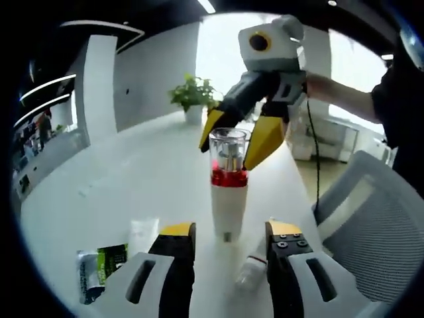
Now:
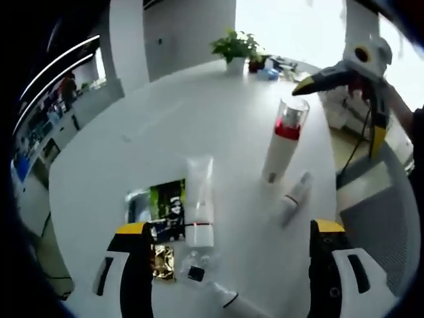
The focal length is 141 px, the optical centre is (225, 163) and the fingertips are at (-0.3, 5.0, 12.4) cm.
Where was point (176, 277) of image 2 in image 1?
out of view
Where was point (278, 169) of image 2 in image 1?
[232, 227]
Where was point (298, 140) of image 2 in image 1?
[247, 185]
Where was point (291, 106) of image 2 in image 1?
[227, 142]
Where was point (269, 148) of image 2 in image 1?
[212, 203]
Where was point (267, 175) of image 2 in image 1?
[221, 235]
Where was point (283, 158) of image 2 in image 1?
[234, 212]
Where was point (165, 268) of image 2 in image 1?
out of view
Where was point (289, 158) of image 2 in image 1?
[242, 209]
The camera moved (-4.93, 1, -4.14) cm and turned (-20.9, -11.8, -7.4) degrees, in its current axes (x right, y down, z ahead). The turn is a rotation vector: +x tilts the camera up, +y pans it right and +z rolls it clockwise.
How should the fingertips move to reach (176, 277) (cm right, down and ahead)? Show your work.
Match in image 1: out of view, so can't triangulate
Depth by eye ~ 14.8 cm
Right of the camera ~ -7.3 cm
Down from the camera ~ 17.2 cm
From the fingertips = (right, down, depth) - fingertips = (-7.3, 17.2, 14.8) - (-0.3, 5.0, 12.4) = (-7.0, 12.2, 2.4) cm
Would the fingertips close on that exact spot? no
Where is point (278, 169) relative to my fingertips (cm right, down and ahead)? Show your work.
Match in image 1: (232, 227)
Lens distortion: too large to triangulate
Depth by eye ~ 21.7 cm
Right of the camera ~ 8.6 cm
Down from the camera ~ 1.1 cm
From the fingertips = (right, down, depth) - fingertips = (8.6, 1.1, 21.7) - (-0.3, 5.0, 12.4) = (8.9, -3.9, 9.3) cm
Would the fingertips close on that exact spot? no
